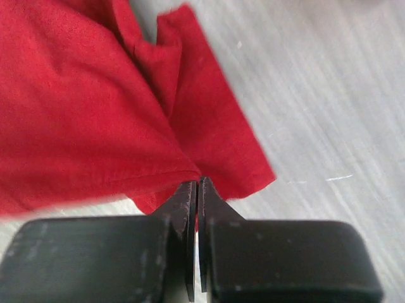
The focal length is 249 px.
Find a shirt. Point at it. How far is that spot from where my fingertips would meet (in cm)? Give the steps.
Where the fingertips would meet: pixel (199, 180), depth ≈ 14.9 cm
Shirt: pixel (83, 127), depth ≈ 19.5 cm
Forward = object depth − fingertip depth = 19.5 − 14.9 = 4.6 cm
Right of the fingertips ≈ -9.2 cm
Down from the fingertips ≈ -3.7 cm
Distance = √(forward² + right² + down²) = √(4.6² + (-9.2)² + (-3.7)²) = 10.9 cm
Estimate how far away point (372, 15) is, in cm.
22.4
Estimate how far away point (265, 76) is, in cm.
23.1
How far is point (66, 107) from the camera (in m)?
0.197
